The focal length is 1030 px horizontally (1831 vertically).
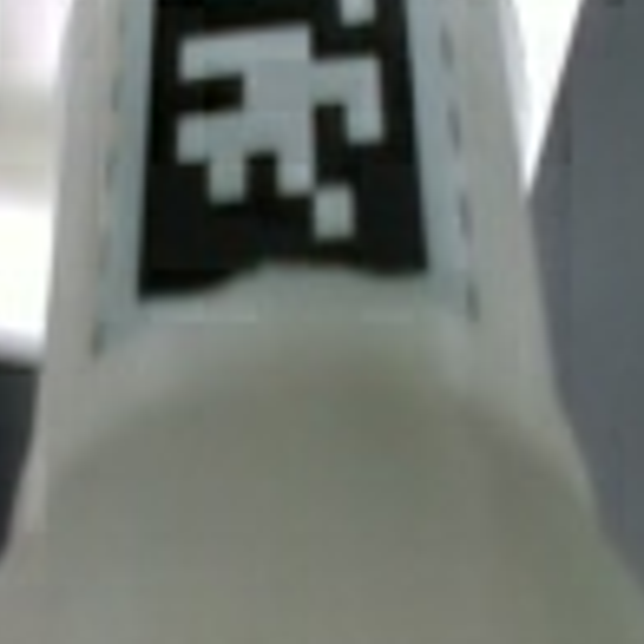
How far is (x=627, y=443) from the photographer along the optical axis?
0.301 metres

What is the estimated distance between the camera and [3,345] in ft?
0.826

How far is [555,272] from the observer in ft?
0.910

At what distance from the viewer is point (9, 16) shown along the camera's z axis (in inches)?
8.53

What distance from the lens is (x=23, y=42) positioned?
0.219 metres

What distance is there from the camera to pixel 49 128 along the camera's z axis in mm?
221

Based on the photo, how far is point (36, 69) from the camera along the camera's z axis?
0.221 meters
